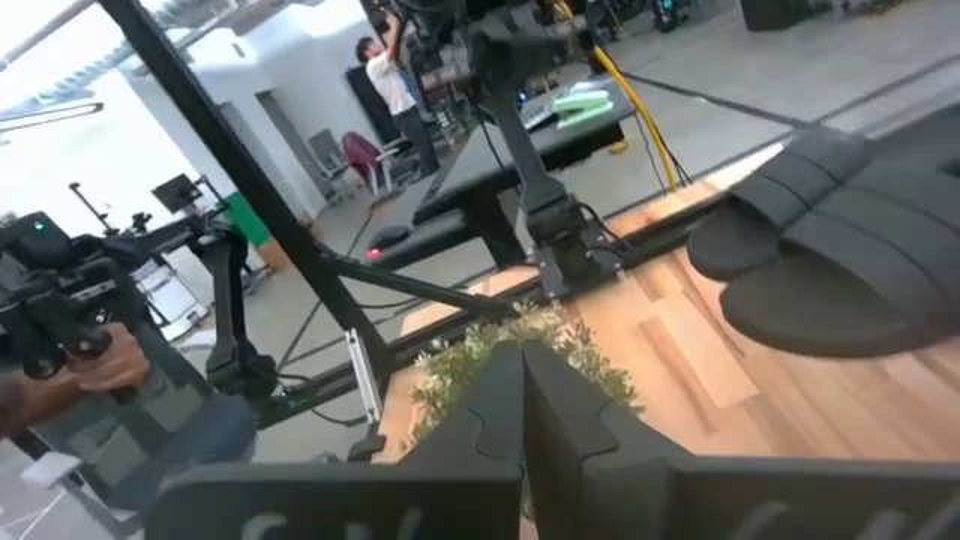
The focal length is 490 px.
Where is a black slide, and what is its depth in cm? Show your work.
Position in the image: (731, 245)
Edge pixels: (702, 272), (842, 132)
Span in the image = sqrt((842 - 702)**2 + (272 - 132)**2) = 198 px
True span ~ 14.8 cm
Distance from the camera = focal length * true span / span in the image = 490 * 14.8 / 198 = 36.6 cm
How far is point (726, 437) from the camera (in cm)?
44.2
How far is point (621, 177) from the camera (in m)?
3.38
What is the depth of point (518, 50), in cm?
40.2
